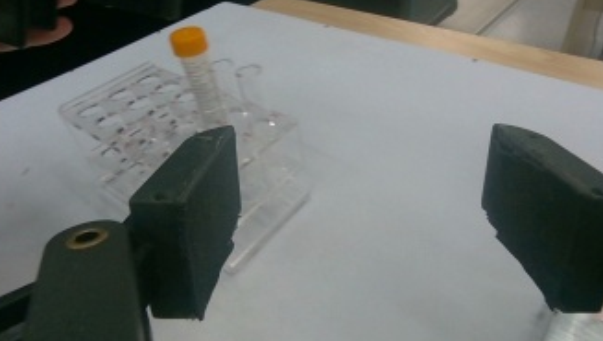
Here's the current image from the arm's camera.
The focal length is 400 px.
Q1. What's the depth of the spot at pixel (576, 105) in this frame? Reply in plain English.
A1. The z-distance from the camera to the spot at pixel (576, 105) is 33.8 cm.

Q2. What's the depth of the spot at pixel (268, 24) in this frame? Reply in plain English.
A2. The z-distance from the camera to the spot at pixel (268, 24) is 54.3 cm.

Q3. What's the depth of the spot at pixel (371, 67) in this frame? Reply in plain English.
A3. The z-distance from the camera to the spot at pixel (371, 67) is 42.8 cm.

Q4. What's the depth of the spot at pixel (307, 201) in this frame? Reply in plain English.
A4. The z-distance from the camera to the spot at pixel (307, 201) is 29.5 cm.

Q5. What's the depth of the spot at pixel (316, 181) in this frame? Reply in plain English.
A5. The z-distance from the camera to the spot at pixel (316, 181) is 31.0 cm.

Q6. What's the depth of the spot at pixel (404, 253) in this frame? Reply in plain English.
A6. The z-distance from the camera to the spot at pixel (404, 253) is 25.1 cm.

